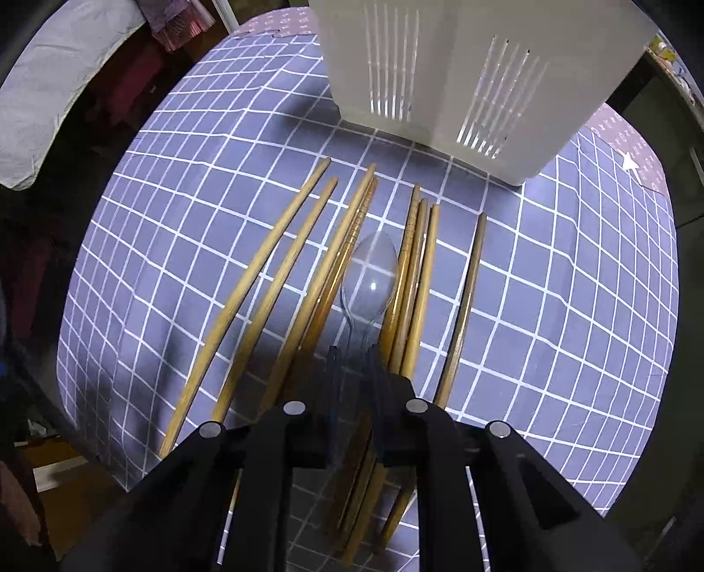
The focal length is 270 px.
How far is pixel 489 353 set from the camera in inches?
5.58

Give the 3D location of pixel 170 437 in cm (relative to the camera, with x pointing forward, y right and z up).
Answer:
(15.2, -13.7, -11.2)

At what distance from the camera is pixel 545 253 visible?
145 millimetres

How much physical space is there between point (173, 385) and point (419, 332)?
0.564 feet

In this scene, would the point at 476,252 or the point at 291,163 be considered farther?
the point at 291,163

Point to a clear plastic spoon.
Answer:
(371, 282)

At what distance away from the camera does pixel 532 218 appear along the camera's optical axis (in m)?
0.149

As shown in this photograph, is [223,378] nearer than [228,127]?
Yes

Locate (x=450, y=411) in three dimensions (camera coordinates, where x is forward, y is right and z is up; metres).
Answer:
(0.139, 0.059, -0.070)

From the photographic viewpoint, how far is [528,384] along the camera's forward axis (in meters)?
0.136

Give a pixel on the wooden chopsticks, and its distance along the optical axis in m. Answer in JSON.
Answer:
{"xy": [276, 285], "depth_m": 0.159}

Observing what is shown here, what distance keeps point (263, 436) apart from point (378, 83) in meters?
0.165

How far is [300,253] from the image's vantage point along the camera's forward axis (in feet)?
0.525

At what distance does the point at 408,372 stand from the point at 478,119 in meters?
0.141

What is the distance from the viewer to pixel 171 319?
0.163 metres

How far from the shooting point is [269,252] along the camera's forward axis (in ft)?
0.531

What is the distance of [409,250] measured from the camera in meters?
0.153

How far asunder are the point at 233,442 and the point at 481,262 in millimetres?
154

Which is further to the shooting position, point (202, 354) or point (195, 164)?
point (195, 164)
